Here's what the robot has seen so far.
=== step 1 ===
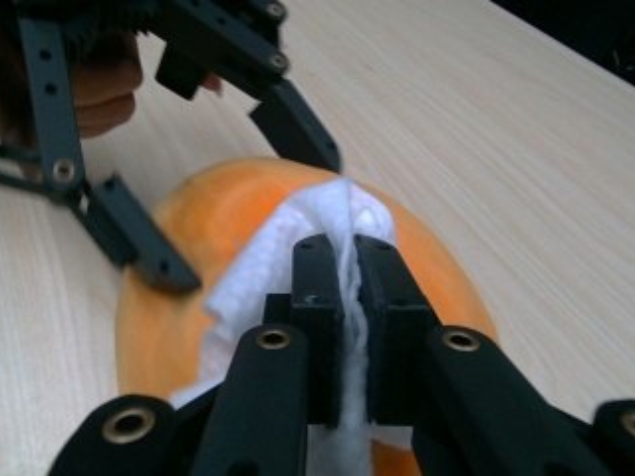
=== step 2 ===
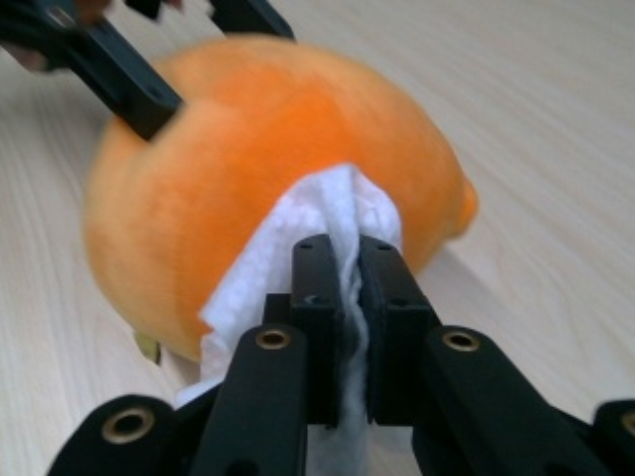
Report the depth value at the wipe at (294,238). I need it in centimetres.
10.0
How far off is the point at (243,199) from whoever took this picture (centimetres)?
11.1
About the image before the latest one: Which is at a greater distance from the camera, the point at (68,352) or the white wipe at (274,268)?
point at (68,352)
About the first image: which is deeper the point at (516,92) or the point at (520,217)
point at (516,92)
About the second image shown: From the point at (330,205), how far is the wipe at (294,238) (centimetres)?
1.2
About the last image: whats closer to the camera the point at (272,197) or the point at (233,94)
point at (272,197)
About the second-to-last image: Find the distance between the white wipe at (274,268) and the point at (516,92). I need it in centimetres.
39.5
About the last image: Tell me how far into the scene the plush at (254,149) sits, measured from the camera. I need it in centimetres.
12.5
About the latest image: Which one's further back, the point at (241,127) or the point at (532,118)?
point at (532,118)
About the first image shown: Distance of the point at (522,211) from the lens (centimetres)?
30.0
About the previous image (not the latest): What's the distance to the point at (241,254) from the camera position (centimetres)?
10.1
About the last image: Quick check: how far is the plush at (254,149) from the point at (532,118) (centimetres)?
23.6
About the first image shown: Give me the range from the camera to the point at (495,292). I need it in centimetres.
25.1
